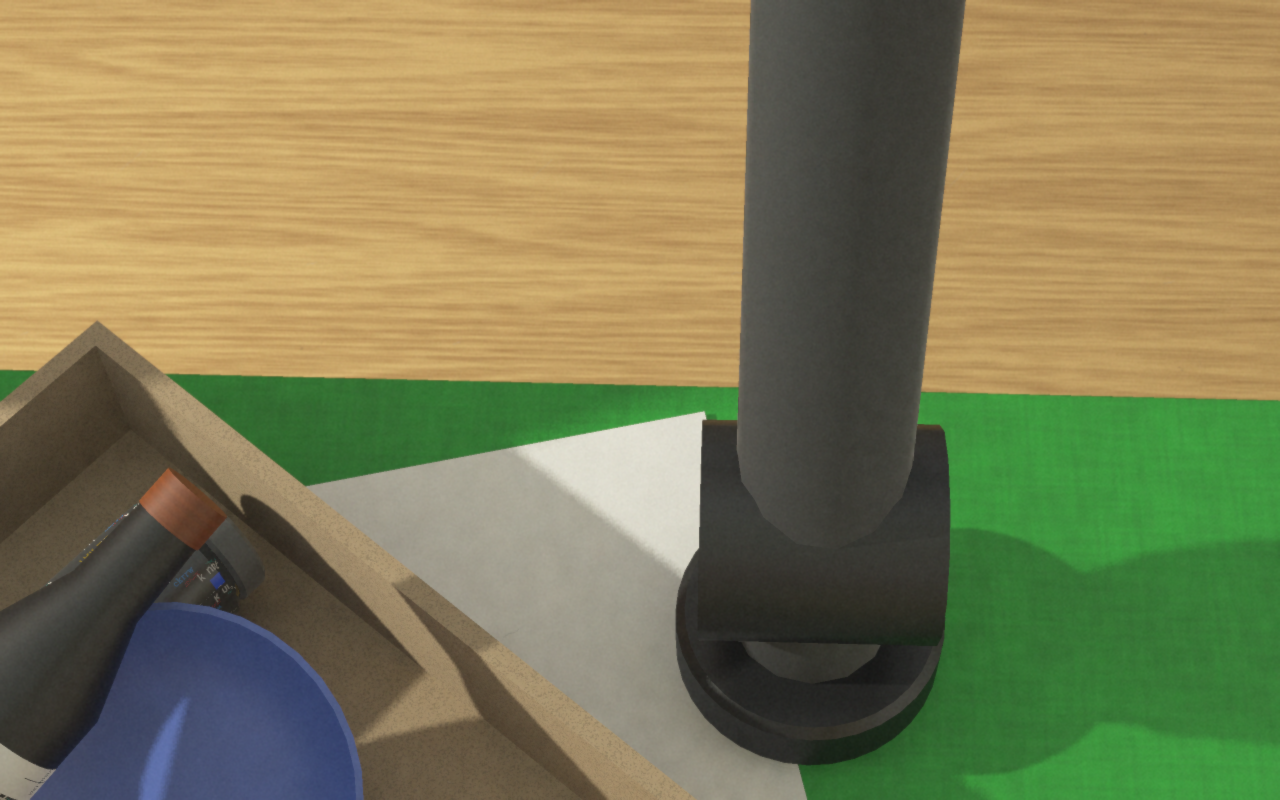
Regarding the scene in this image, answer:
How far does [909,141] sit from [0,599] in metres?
0.500

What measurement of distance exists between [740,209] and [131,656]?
1.048 meters

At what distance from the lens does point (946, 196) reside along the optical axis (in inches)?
73.43

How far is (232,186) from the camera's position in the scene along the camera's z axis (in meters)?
1.885

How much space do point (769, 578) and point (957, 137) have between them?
3.696 feet

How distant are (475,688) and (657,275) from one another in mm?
936

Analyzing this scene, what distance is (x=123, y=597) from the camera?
83.6 cm

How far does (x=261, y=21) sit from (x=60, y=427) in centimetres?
106.8

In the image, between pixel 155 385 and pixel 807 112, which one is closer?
pixel 807 112

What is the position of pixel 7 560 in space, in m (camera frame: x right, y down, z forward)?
(-0.288, 0.073, 0.992)

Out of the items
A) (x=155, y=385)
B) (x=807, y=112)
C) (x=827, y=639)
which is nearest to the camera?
(x=807, y=112)

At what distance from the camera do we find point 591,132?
6.264 feet

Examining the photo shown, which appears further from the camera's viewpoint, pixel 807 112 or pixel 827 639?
pixel 827 639

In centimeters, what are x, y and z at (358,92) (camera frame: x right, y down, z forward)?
(-25.1, -27.4, 193.8)

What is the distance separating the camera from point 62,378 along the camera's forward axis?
3.156 ft

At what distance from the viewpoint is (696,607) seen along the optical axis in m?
0.938

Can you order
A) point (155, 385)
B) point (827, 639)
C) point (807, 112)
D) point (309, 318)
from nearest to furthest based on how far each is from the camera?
point (807, 112) < point (827, 639) < point (155, 385) < point (309, 318)

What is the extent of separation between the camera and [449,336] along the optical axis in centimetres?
179.8

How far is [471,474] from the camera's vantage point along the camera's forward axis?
1015 mm

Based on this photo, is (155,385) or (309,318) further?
(309,318)

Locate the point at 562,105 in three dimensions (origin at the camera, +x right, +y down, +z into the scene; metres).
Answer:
(-0.069, -0.260, 1.926)

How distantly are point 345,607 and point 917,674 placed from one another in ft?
0.842

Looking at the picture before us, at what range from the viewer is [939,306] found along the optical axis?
5.922 feet
